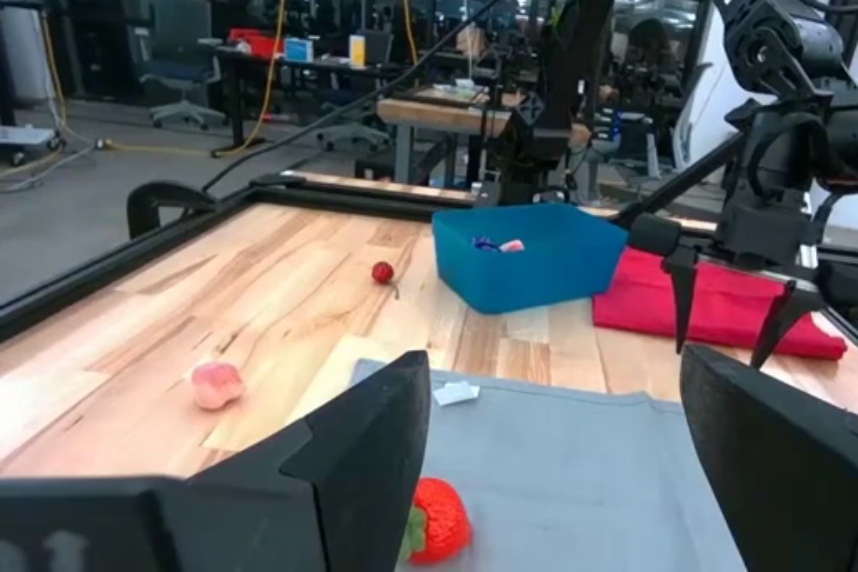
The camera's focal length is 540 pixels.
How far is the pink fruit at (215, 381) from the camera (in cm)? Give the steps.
True size ≈ 3.2 cm
Endpoints: (209, 362), (224, 408)
Size in pixels = sqrt((224 - 209)^2 + (408 - 362)^2) = 48 px
Depth = focal length * true size / size in pixels = 540 * 3.2 / 48 = 36.0 cm
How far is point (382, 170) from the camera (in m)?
2.66
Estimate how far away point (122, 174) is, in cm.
354.9
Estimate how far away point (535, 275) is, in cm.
53.2
